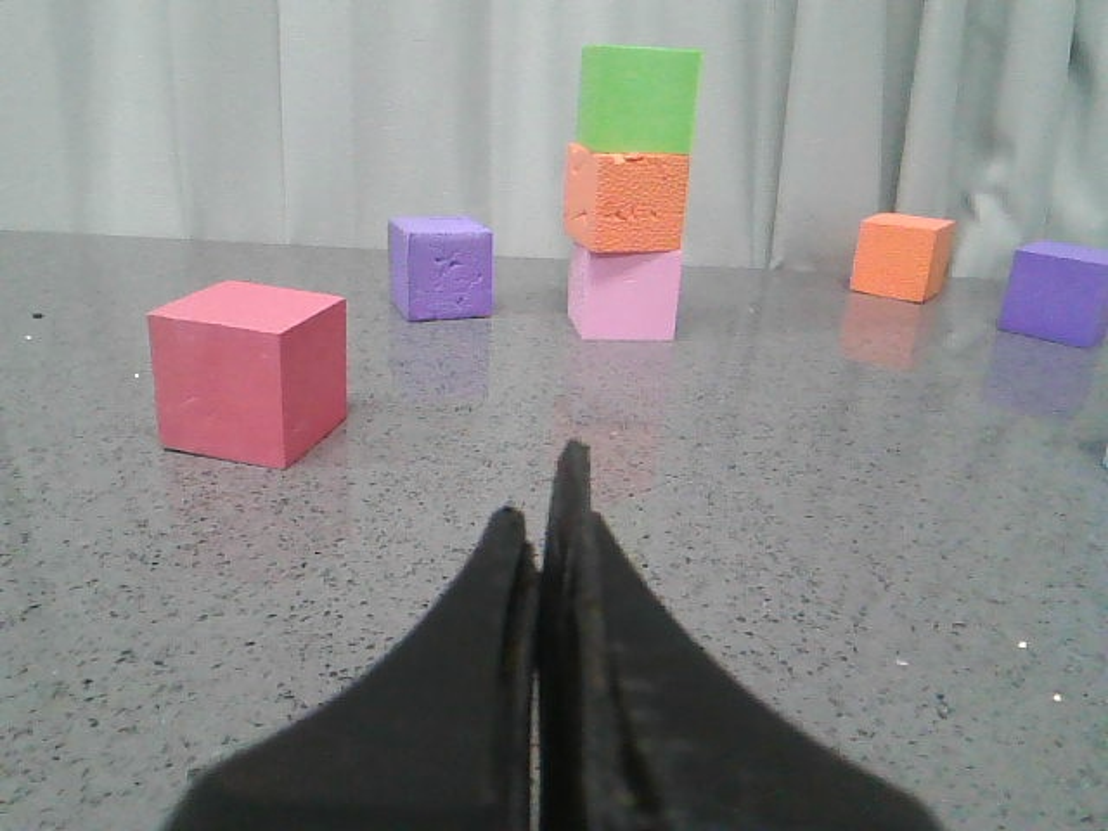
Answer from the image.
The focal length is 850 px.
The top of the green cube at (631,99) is 6.8 inches above the table.
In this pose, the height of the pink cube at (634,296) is 2.1 inches.
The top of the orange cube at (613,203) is 4.5 inches above the table.
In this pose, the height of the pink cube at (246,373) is 2.4 inches.
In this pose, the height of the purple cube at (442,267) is 2.3 inches.
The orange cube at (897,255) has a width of 3.1 inches.
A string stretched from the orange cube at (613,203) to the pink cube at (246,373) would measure 10.1 inches.
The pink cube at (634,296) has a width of 2.9 inches.
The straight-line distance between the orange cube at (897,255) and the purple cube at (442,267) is 14.9 inches.
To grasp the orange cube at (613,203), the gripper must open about 3.2 inches.
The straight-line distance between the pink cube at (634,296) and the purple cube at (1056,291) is 12.0 inches.
